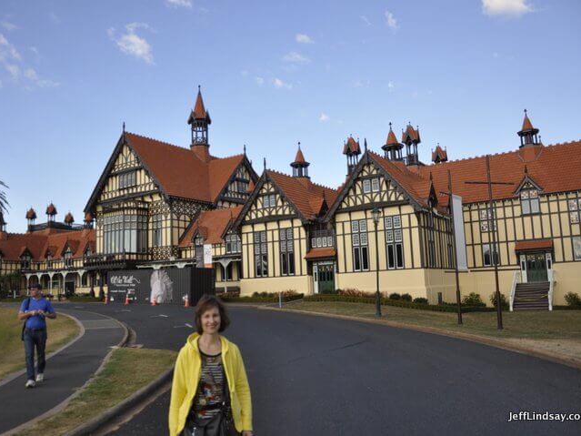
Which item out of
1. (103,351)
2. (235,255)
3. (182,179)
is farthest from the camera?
(182,179)

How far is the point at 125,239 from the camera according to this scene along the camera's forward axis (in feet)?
174

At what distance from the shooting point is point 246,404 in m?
4.61

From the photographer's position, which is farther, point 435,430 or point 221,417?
point 435,430

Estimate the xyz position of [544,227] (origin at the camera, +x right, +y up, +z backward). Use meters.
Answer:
(18.15, -0.65, -39.20)

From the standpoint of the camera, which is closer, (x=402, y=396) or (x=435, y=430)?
(x=435, y=430)

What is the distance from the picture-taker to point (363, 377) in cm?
1128

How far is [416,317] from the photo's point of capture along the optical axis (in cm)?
2695

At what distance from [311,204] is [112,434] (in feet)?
118

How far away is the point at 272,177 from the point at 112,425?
34.7m

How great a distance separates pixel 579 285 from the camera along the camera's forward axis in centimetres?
3714

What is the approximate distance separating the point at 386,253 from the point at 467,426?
29.2 metres

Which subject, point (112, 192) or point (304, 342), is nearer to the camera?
point (304, 342)

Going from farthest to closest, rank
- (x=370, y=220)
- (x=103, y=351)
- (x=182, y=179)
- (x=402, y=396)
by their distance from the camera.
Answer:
(x=182, y=179) → (x=370, y=220) → (x=103, y=351) → (x=402, y=396)

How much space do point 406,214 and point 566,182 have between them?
12326mm

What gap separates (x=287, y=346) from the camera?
16.1 m

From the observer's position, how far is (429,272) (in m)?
36.0

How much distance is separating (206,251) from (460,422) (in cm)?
3483

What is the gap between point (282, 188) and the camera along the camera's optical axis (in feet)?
137

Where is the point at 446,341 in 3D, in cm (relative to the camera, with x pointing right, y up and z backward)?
(498, -394, -1739)

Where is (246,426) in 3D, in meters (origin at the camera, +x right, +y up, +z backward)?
(-0.37, -1.75, -4.56)

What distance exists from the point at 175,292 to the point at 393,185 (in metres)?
17.3

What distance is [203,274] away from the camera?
129 feet
